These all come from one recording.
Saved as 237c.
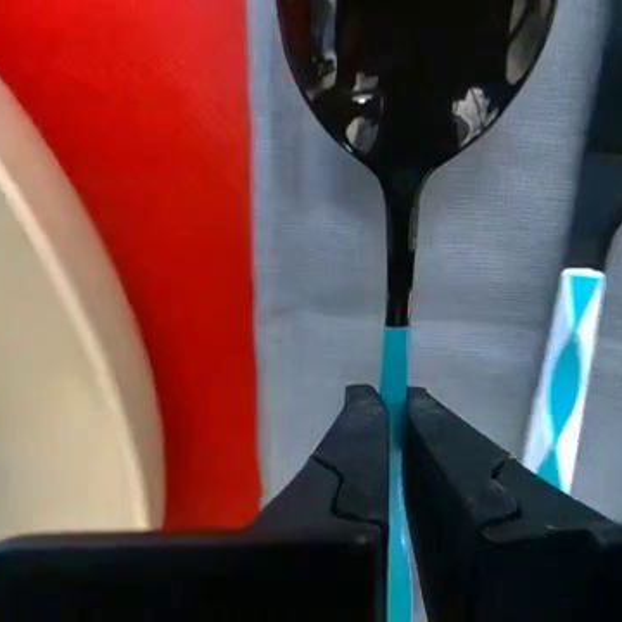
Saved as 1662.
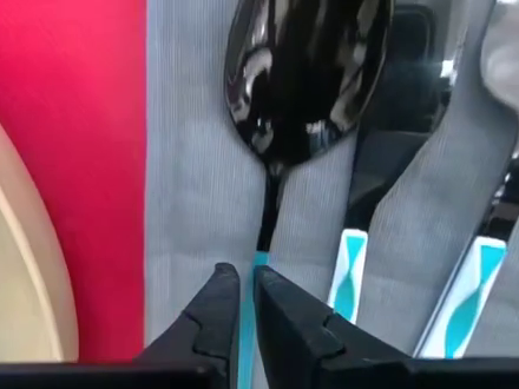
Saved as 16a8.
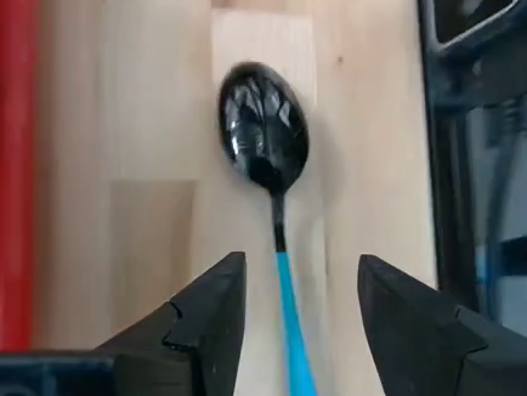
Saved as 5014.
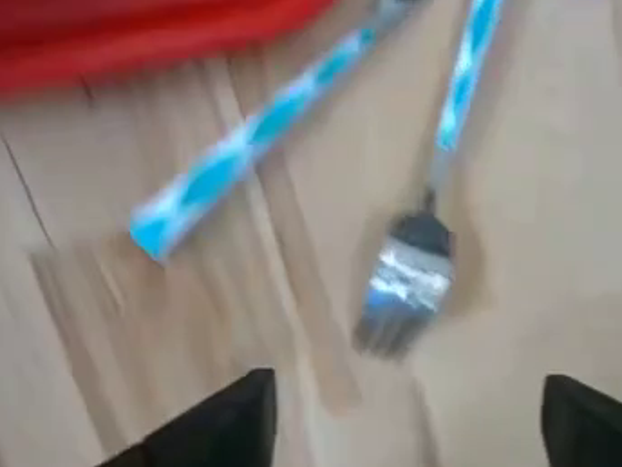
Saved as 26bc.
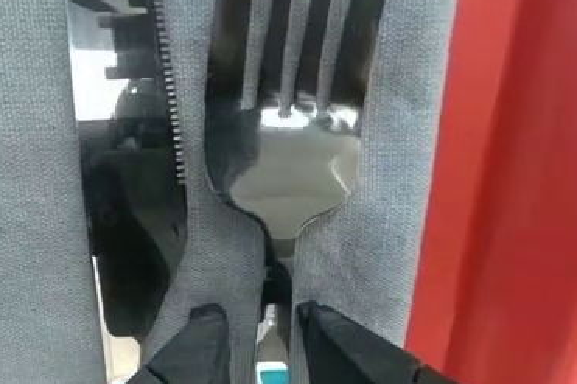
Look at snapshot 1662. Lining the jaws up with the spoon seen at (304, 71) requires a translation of 1.1cm right and 5.5cm up.
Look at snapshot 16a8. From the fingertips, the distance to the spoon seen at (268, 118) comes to 8.1cm.
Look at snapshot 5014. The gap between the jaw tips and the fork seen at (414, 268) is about 15.5cm.
